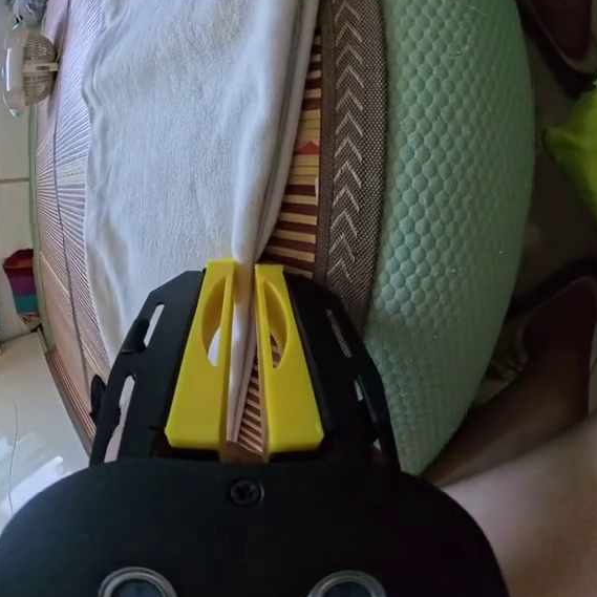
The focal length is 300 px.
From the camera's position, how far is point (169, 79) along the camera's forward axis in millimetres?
199

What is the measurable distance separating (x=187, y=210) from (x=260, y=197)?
8.2 centimetres

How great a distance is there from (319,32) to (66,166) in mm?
639

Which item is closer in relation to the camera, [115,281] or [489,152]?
[489,152]

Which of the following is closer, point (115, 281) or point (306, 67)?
point (306, 67)

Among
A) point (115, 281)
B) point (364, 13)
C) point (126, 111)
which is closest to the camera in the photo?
point (364, 13)

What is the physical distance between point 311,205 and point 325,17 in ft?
0.419

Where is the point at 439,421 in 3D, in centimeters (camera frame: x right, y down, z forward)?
(11.3, 9.6, 21.4)

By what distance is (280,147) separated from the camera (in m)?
0.176

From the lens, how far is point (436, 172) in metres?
0.149

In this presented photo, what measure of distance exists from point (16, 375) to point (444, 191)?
204.9cm

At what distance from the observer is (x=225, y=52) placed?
0.163m

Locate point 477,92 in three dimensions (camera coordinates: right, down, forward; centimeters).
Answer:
(11.4, -11.4, 13.4)

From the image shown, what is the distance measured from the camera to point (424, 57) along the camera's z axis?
12.8cm

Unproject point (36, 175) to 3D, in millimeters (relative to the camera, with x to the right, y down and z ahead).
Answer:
(-1231, -570, 954)

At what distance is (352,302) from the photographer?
18.8cm

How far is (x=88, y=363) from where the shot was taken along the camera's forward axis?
0.753 m

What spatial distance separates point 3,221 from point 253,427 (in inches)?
81.53

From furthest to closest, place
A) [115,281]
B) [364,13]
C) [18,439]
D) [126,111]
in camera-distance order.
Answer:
[18,439]
[115,281]
[126,111]
[364,13]

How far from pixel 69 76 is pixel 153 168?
0.551 m

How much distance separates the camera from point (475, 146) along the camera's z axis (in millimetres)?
145

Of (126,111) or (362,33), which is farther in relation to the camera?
(126,111)

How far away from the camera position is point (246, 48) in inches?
6.01
